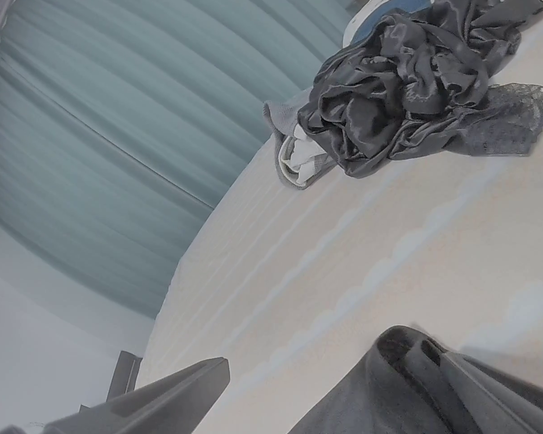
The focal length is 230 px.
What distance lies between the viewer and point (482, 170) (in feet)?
0.35

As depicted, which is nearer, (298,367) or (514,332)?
(514,332)

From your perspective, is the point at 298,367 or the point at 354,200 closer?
the point at 298,367

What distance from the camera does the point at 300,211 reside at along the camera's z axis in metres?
0.31

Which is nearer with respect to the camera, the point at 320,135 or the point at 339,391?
the point at 339,391

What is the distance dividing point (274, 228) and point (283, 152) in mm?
114

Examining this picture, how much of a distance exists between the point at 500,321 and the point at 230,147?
1.57 m

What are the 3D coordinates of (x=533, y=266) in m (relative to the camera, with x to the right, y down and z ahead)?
(0.114, 0.019, 0.059)

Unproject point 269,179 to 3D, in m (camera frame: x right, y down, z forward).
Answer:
(-0.006, -0.091, 0.577)

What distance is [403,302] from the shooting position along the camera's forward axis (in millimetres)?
112

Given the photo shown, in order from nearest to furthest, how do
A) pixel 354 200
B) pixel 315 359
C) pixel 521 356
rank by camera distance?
pixel 521 356, pixel 315 359, pixel 354 200

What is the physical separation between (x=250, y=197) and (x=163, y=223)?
1.38 m

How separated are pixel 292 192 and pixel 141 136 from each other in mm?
1491

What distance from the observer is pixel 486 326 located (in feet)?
0.22

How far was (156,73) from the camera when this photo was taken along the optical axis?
127.2 cm

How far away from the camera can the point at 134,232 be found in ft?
5.95

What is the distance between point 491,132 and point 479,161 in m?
0.02

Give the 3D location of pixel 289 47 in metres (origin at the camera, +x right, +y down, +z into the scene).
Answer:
(0.055, -0.976, 1.205)

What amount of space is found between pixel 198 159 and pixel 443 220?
1.60 meters

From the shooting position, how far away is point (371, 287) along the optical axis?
139mm

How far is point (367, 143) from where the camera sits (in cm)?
19.2

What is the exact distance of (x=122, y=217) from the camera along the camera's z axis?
1741mm

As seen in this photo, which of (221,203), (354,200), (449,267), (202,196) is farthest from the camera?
(202,196)
